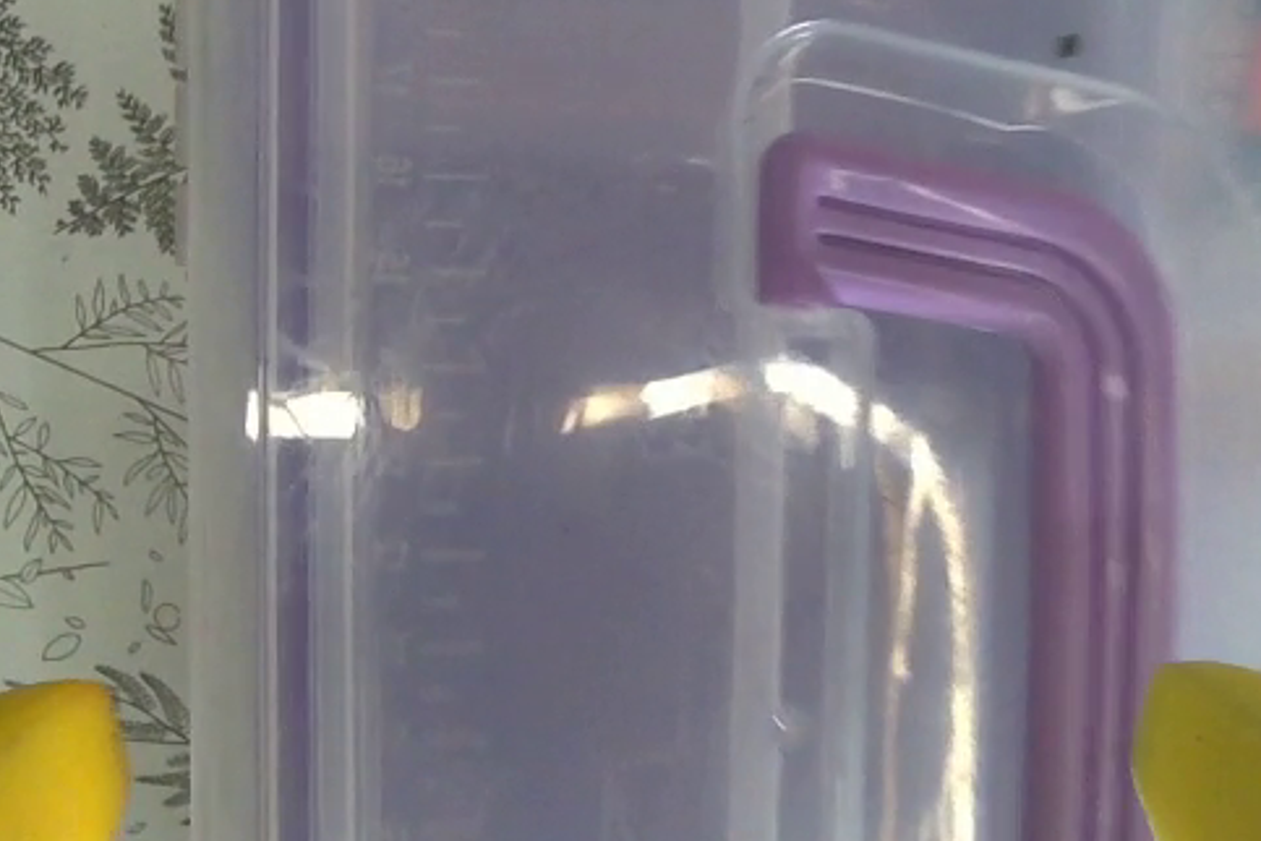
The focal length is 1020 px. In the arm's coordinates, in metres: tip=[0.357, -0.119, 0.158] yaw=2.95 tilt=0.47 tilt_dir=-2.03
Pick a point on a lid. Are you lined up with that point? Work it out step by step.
Lid: at (523, 246)
Going straight down, the gripper lands at: (540, 505)
Offset right in the image ~ -0.003 m
Offset up in the image ~ 0.059 m
Image right, in the arm's axes = (cos(yaw), sin(yaw)) = (cos(2.95), sin(2.95)) = (-0.982, 0.190)
Image up, in the arm's axes = (-sin(yaw), cos(yaw)) = (-0.190, -0.982)
Move = offset right * image right + offset up * image up = -0.003 * (-0.982, 0.190) + 0.059 * (-0.190, -0.982) = (-0.008, -0.059) m
Goal = tip + move = (0.357, -0.119) + (-0.008, -0.059) = (0.349, -0.178) m
Distance to move = sqrt((-0.008)**2 + (-0.059)**2) = 0.060 m
Lined up (within 0.02 m)? 0.060 >= 0.02, so no
